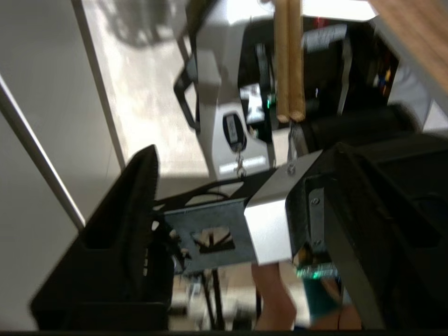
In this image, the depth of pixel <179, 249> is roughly 42.2 centimetres.
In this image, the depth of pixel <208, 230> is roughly 40.2 centimetres.
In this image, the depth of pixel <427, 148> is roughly 34.7 centimetres.
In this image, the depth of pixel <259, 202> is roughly 36.1 centimetres.
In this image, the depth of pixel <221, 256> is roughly 43.2 centimetres.
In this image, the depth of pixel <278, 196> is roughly 35.6 centimetres.
